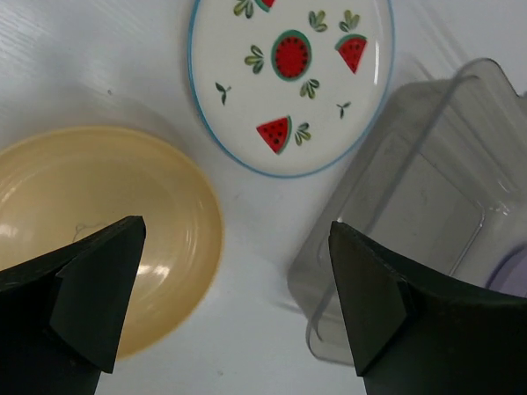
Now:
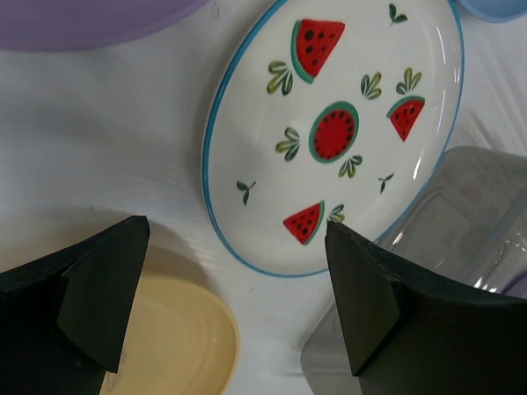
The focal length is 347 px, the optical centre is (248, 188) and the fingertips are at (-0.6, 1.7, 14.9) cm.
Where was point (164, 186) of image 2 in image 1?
[161, 80]
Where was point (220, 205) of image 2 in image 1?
[205, 102]
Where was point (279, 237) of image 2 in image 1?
[255, 142]
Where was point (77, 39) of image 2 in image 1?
out of view
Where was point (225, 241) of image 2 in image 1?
[212, 133]
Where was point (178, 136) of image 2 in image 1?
[169, 41]
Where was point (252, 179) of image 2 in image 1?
[227, 84]
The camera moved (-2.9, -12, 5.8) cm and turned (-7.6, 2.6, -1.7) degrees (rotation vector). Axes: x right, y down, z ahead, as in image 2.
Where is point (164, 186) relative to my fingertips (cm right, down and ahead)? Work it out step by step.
Same point in image 1: (161, 80)
Lens distortion: small
Without the rotation = (161, 80) rotated by (7.6, -2.6, 1.7) degrees = (143, 22)
Shift in y = 22 - 186 = -164 px
Pixels from centre = 22 - 188 = -166 px
Depth = (focal length · move down - pixels from centre · move ahead) / shift = (347 · (-12) - (-166) · 5.8) / (-164) = (-4164 - (-962.8)) / (-164) = -3201.2 / (-164) = 19.5 cm
Right of the camera = (x - centre x) · depth / focal length = (164 - 248) · 19.5 / 347 = -4.7 cm
Down from the camera = (y - centre y) · depth / focal length = (186 - 188) · 19.5 / 347 = -0.1 cm
Offset = (right, down, depth) - fingertips = (-4.7, -0.1, 19.5) - (-0.6, 1.7, 14.9) = (-4.1, -1.8, 4.6) cm
Would the fingertips close on that exact spot? no
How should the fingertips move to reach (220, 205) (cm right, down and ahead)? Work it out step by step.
Same point in image 1: (205, 102)
Lens distortion: small
Without the rotation = (205, 102) rotated by (7.6, -2.6, 1.7) degrees = (190, 49)
Shift in y = 49 - 205 = -156 px
Pixels from centre = 49 - 188 = -139 px
Depth = (focal length · move down - pixels from centre · move ahead) / shift = (347 · (-12) - (-139) · 5.8) / (-156) = (-4164 - (-806.2)) / (-156) = -3357.8 / (-156) = 21.5 cm
Right of the camera = (x - centre x) · depth / focal length = (220 - 248) · 21.5 / 347 = -1.7 cm
Down from the camera = (y - centre y) · depth / focal length = (205 - 188) · 21.5 / 347 = 1.1 cm
Offset = (right, down, depth) - fingertips = (-1.7, 1.1, 21.5) - (-0.6, 1.7, 14.9) = (-1.1, -0.6, 6.6) cm
Would the fingertips close on that exact spot? no
